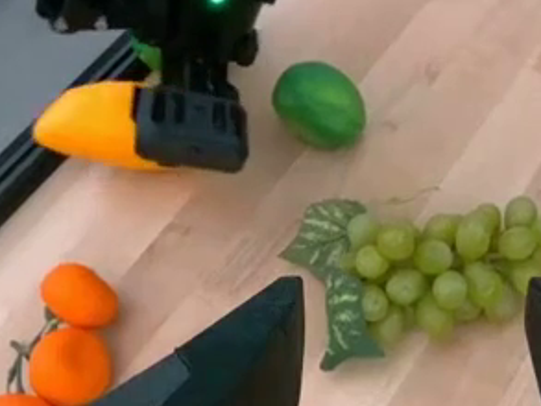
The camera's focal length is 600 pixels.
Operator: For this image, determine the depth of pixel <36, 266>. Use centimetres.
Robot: About 42.7 cm
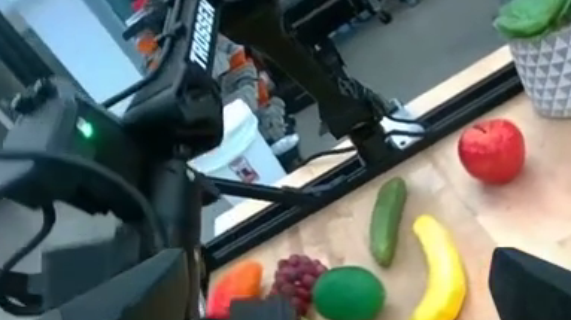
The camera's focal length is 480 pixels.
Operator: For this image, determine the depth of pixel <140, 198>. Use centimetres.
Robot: About 29.1 cm
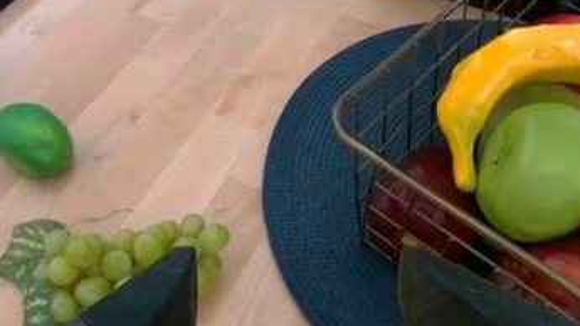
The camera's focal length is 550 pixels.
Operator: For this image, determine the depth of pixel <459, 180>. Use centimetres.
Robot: About 32.2 cm
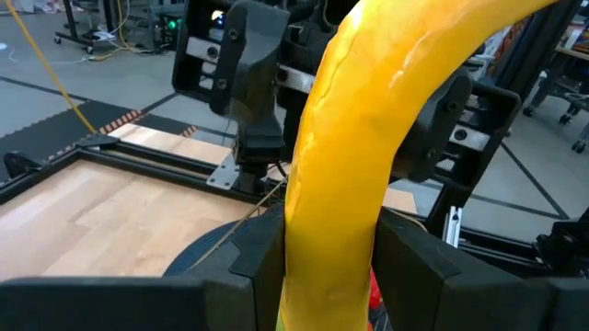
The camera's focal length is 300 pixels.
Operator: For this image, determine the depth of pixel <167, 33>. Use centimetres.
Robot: About 431.6 cm
